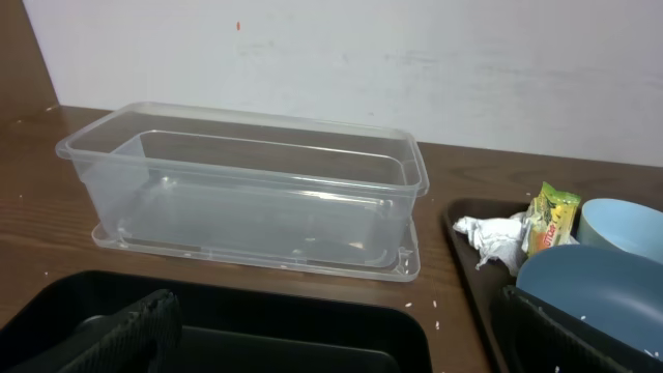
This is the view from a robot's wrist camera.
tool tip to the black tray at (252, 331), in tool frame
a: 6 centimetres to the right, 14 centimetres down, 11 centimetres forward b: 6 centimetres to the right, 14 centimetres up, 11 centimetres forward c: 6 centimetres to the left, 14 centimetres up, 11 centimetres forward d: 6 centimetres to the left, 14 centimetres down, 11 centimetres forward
d: 6 centimetres to the left, 14 centimetres down, 11 centimetres forward

